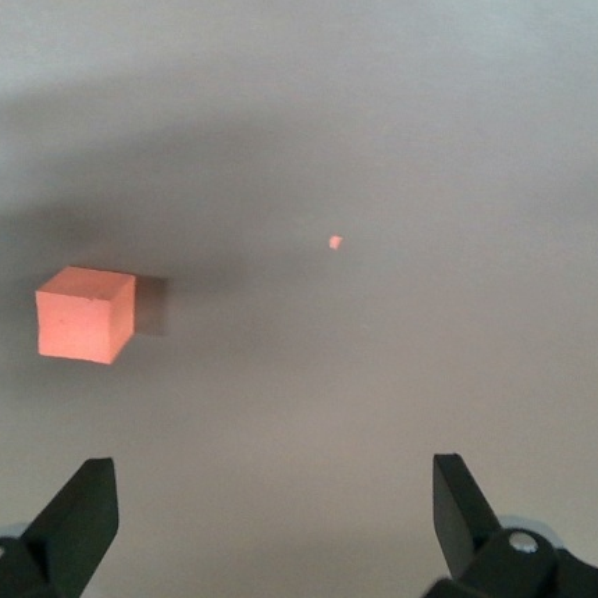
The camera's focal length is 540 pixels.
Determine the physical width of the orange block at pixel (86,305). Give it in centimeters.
Around 8.0 cm.
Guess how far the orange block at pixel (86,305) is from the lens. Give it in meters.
Around 0.428 m.
